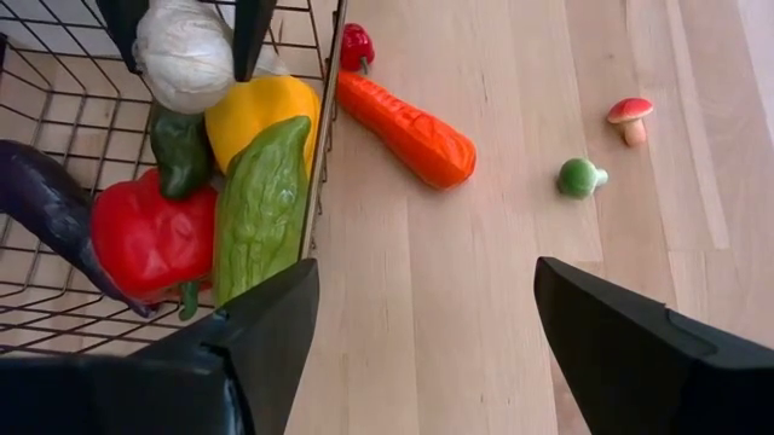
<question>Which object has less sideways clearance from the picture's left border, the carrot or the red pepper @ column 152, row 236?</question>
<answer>the red pepper</answer>
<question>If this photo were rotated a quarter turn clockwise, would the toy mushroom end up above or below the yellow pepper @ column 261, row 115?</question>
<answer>below</answer>
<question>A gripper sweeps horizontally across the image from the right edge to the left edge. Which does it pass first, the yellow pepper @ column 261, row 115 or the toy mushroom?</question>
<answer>the toy mushroom</answer>
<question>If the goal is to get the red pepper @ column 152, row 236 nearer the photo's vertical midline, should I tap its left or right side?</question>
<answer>left</answer>
